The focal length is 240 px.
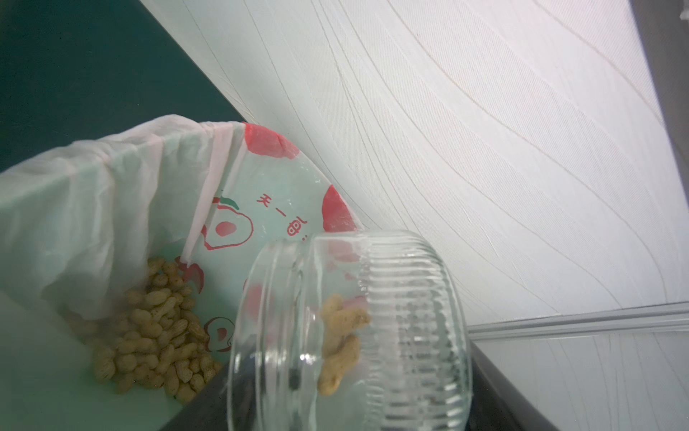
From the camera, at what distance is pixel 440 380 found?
0.233 ft

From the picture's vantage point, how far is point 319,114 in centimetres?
45.8

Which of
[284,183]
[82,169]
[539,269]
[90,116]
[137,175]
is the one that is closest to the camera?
[82,169]

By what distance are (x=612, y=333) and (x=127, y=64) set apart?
106.1cm

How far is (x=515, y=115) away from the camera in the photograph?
36.7 cm

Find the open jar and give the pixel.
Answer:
[376, 328]

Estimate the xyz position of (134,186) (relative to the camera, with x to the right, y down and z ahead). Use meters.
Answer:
(-0.120, -0.012, 0.132)

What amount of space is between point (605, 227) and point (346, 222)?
48.9cm

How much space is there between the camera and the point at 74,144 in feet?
0.354

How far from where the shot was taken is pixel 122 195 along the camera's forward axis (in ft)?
0.423

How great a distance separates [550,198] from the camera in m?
0.424

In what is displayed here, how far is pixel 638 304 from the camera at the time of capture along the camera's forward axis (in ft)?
1.593

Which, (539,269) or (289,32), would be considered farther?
(539,269)

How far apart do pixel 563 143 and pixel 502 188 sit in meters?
0.107

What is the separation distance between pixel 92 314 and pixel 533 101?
53.6 centimetres

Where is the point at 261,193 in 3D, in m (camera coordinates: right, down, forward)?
(-0.083, -0.014, 0.220)

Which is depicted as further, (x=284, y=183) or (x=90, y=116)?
(x=90, y=116)

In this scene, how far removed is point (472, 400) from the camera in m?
0.071
